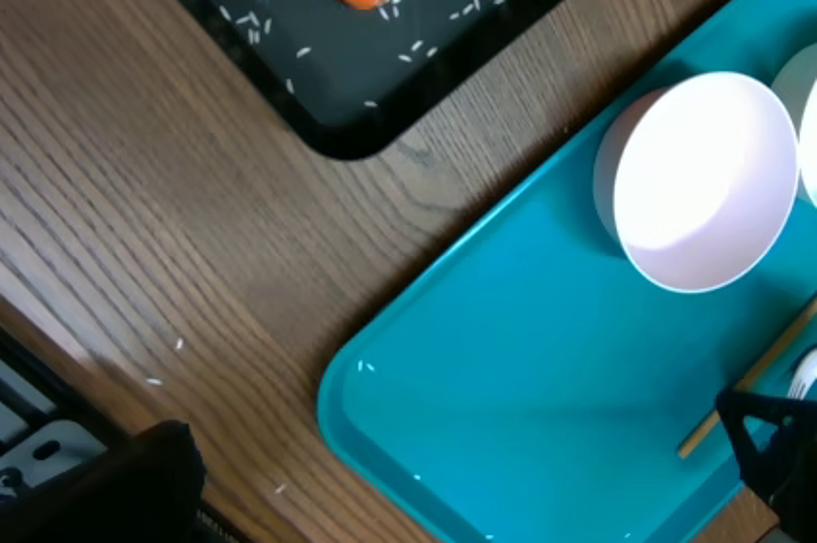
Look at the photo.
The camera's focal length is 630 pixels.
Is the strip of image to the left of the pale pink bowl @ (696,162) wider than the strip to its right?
Yes.
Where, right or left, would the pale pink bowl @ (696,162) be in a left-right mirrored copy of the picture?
Left.
